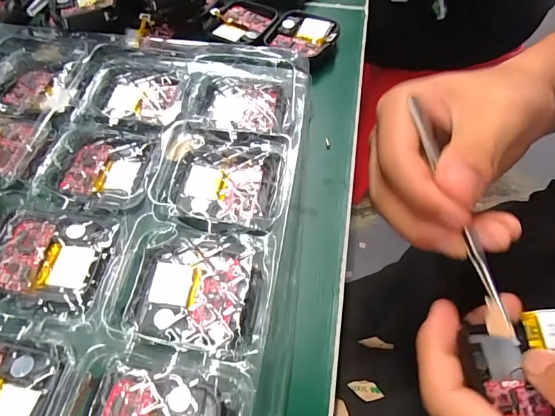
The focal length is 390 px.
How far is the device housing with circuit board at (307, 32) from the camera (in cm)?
23.7
